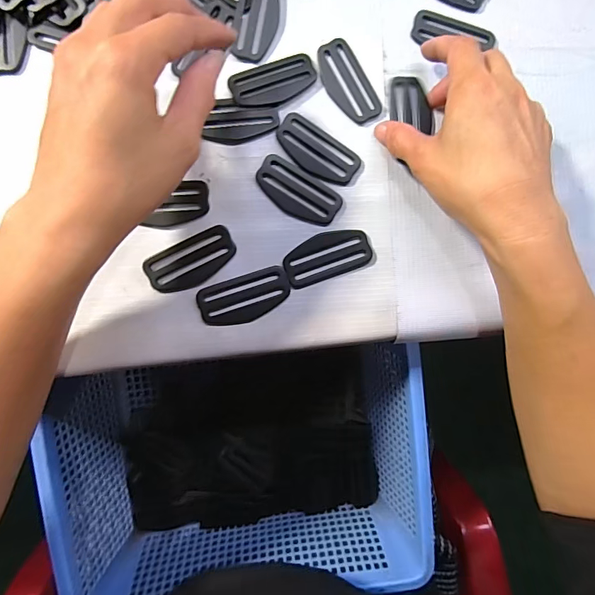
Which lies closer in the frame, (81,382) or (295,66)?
(295,66)

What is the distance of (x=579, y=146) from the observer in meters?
0.282

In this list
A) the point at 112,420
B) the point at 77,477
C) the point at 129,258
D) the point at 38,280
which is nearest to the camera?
the point at 38,280

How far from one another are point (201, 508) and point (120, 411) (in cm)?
12.8

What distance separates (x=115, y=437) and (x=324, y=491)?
0.707 ft

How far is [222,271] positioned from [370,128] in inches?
5.56

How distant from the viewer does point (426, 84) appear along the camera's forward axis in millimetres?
273

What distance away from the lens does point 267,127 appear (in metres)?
0.268

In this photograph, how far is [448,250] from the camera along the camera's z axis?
27.8 cm

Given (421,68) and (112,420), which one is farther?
(112,420)

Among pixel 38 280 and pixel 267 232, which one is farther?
pixel 267 232

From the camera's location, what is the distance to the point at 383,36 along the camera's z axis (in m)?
0.273

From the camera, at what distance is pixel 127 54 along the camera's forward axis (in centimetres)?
16.1

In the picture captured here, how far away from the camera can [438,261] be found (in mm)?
279

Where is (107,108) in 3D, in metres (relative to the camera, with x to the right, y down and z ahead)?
(-0.078, -0.078, 0.162)

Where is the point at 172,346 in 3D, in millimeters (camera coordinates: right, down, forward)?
(-80, 30, 265)

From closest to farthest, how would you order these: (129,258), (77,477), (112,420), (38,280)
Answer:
1. (38,280)
2. (129,258)
3. (77,477)
4. (112,420)

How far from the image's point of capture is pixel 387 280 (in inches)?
10.87

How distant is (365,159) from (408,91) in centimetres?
5.7

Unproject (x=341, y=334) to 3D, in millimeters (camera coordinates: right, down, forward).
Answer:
(30, 24, 274)

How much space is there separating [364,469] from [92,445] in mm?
261

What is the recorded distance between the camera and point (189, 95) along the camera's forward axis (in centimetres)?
19.5

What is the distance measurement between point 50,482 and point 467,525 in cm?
39.3
